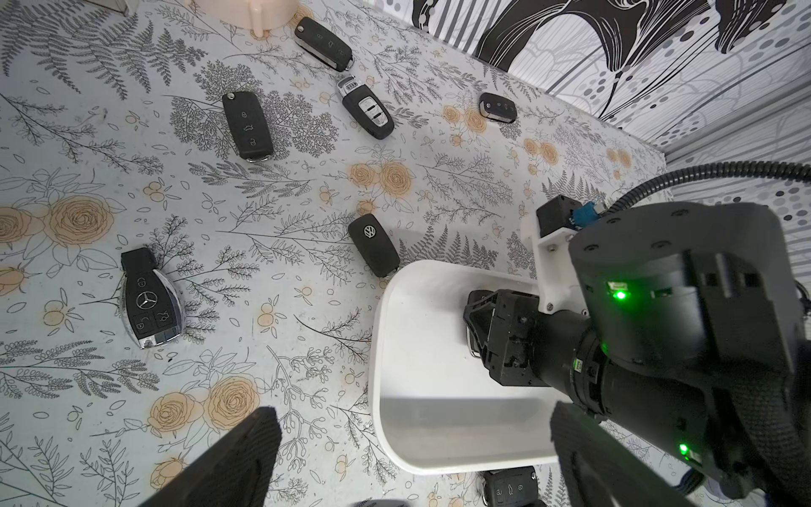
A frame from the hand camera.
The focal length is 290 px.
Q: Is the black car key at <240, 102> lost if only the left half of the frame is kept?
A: no
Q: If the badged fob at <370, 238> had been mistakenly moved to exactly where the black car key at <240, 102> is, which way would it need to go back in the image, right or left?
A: right
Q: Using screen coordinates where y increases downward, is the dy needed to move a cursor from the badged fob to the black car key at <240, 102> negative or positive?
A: negative
